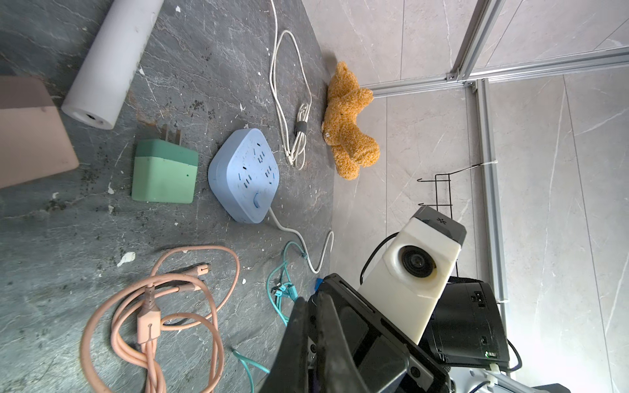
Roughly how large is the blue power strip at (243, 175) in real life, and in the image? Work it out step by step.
Real span: about 10.6 cm
Opposite edges: (226, 139), (264, 218)
Apparent span = sqrt((264 - 226)^2 + (218 - 139)^2) = 88 px
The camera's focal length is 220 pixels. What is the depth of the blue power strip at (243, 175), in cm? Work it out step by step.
Distance from the camera = focal length * real span / apparent span = 220 * 10.6 / 88 = 26.5 cm
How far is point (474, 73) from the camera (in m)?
0.692
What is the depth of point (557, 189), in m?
0.599
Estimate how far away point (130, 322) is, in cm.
17.3
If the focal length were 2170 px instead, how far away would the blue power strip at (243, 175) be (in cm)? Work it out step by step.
Distance from the camera = focal length * real span / apparent span = 2170 * 10.6 / 88 = 261.4 cm
